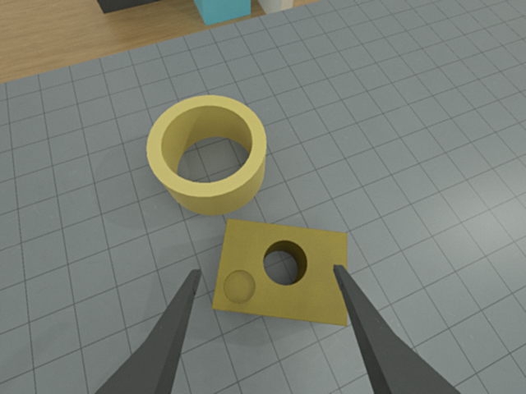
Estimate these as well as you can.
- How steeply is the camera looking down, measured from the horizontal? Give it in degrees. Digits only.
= 69
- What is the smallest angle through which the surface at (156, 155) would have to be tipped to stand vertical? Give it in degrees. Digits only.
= 90
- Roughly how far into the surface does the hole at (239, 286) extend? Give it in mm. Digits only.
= 3
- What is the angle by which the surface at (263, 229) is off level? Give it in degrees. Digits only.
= 0
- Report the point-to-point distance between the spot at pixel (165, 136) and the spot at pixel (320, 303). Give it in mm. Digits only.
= 181
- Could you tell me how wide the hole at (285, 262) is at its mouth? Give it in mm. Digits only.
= 32
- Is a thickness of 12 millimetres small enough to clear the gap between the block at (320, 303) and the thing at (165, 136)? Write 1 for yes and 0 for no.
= 1
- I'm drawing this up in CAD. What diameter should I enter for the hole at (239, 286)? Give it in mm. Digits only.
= 22
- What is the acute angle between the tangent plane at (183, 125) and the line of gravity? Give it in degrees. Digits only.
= 0
